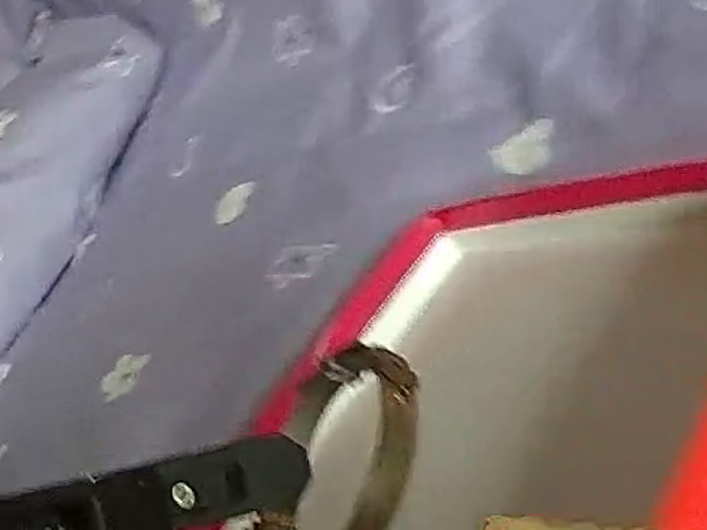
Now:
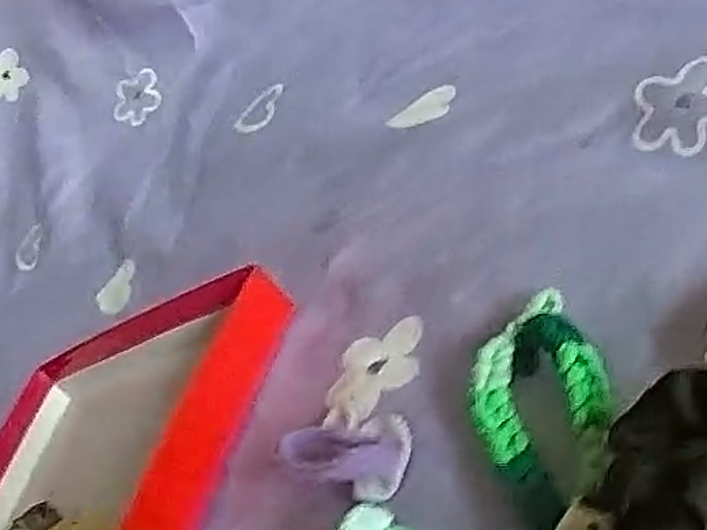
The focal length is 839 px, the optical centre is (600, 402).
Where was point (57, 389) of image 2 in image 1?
[448, 242]
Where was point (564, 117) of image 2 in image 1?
out of view
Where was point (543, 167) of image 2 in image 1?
out of view
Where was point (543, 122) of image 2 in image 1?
out of view
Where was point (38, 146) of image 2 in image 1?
out of view
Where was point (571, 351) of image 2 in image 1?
out of view
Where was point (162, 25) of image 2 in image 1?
out of view
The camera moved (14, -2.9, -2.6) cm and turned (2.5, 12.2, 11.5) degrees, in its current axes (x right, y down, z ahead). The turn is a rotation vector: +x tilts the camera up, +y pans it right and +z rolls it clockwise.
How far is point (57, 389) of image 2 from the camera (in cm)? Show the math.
Same point in image 1: (448, 242)
Lens distortion: too large to triangulate
Depth ≈ 41.0 cm
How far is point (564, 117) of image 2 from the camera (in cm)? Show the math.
Same point in image 1: out of view, so can't triangulate
Depth ≈ 32.1 cm
